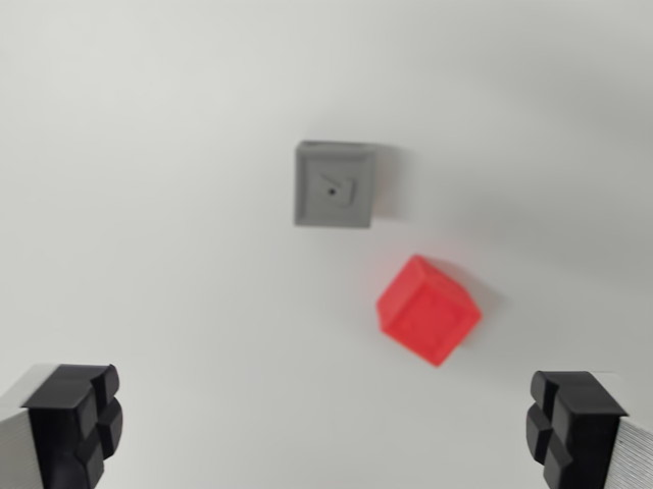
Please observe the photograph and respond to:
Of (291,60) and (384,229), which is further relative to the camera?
(384,229)

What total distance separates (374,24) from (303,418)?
13.11 inches

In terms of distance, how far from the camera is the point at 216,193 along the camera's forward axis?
16.14 inches

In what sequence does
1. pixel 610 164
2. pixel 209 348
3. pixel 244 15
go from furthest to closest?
pixel 209 348 > pixel 610 164 > pixel 244 15

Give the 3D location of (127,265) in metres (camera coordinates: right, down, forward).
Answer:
(-0.171, 0.016, 0.428)

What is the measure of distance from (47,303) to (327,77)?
0.976 feet

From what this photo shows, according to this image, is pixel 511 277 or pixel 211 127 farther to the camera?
pixel 511 277

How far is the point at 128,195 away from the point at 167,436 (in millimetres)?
223

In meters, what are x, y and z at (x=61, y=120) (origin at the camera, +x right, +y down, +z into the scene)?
(-0.207, -0.096, 0.396)

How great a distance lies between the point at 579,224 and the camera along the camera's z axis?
1.357 feet

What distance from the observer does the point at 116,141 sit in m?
0.400

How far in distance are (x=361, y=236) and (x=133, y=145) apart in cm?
19.2

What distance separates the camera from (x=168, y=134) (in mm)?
398

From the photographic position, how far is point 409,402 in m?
0.461

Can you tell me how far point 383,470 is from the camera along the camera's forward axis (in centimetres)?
48.1

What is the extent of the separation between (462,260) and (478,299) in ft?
0.122

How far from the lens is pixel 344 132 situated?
15.58 inches

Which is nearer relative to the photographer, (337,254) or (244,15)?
(244,15)

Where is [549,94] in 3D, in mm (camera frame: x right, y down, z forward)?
(160, -113, 387)

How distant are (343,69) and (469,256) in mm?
178

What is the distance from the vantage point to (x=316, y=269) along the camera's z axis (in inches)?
16.80

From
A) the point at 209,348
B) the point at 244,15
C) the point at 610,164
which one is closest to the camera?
the point at 244,15

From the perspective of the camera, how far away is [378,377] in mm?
454
